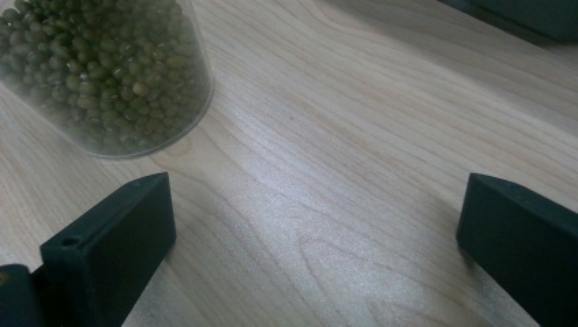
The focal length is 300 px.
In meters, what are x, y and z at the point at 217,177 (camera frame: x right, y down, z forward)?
(-0.024, 0.004, 0.100)

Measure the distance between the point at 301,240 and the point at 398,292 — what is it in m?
0.031

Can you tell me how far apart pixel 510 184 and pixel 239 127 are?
84 mm

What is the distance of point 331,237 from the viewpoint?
0.091 metres

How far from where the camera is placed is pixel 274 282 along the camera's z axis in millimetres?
85

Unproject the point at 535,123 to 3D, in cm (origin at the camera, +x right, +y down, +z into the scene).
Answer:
(9.2, -1.5, 10.9)

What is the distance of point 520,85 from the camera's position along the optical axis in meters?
0.117

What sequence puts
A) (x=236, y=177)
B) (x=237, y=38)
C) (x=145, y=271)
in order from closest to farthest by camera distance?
(x=145, y=271) → (x=236, y=177) → (x=237, y=38)

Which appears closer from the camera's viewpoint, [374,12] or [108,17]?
[108,17]

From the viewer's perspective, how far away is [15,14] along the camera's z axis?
0.212ft

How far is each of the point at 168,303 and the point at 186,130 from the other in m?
0.057

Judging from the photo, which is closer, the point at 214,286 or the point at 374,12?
the point at 214,286

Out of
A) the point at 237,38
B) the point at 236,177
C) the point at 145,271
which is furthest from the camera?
the point at 237,38

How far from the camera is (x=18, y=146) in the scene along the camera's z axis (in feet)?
0.352

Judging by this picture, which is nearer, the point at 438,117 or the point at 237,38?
the point at 438,117

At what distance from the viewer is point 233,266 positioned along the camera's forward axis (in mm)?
87

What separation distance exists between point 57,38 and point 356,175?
0.295ft

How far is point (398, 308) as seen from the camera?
0.082 meters

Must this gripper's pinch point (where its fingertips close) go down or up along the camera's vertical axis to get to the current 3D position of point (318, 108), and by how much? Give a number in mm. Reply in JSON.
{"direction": "up", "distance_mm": 30}

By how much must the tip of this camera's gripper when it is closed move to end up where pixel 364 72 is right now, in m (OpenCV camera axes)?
(0.023, -0.046, 0.009)

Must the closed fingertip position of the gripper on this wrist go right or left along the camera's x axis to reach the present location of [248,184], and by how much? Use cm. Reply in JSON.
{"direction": "left", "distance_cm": 2.2}

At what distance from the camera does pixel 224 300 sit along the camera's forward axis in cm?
8.3

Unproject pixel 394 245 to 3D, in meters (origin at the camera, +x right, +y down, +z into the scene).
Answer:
(0.032, 0.025, 0.089)

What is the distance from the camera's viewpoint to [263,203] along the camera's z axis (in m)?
0.096

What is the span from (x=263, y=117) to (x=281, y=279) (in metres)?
0.058

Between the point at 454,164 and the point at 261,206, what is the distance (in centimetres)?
6.8

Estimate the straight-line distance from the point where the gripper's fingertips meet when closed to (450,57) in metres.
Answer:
0.081
